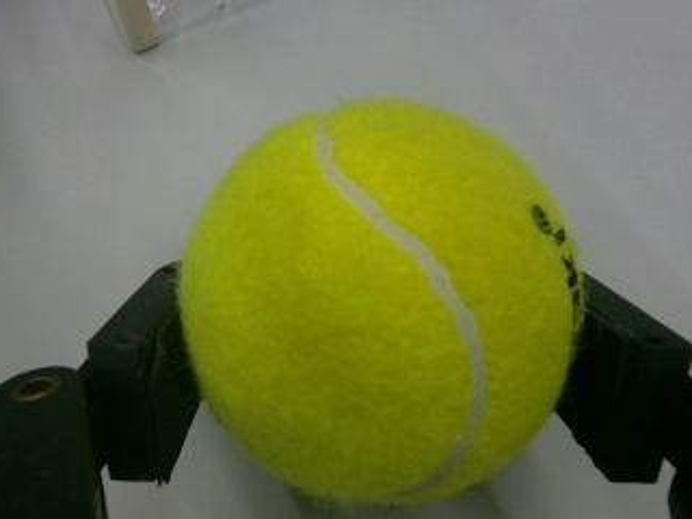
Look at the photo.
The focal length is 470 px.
I want to know how far the ball at 377,301 is from the camera. (Unit: cm)

5.2 centimeters

Can you measure the spot at 11,57 to the ball at 377,301 in cm?

18.1 centimeters

Please tell me the depth of the spot at 65,381 as seen from the camera. (Unit: cm)

6.1 centimeters

The spot at 111,269 — depth in cm?

13.1 centimeters

Guess how far the spot at 530,204 is from the lens. (Unit: cm)

6.2 centimeters

Is the spot at 543,225 in front of the spot at 11,57, as seen from the camera?

yes

Is the spot at 37,336 nearer the camera than the spot at 254,55, or is it the reverse?

the spot at 37,336

